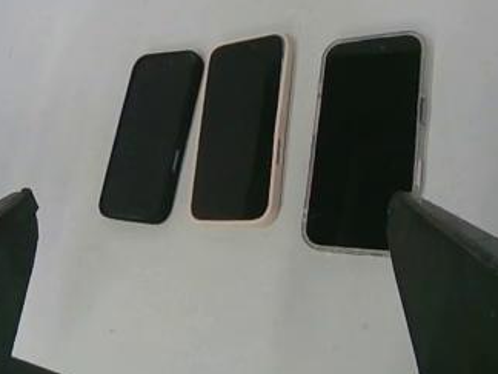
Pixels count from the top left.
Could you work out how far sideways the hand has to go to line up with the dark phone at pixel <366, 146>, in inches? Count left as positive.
-3.9
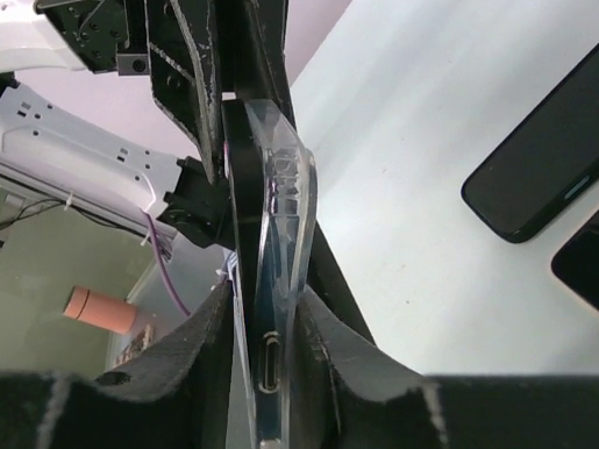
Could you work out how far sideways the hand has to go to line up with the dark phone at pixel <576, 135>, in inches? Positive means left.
-8.0
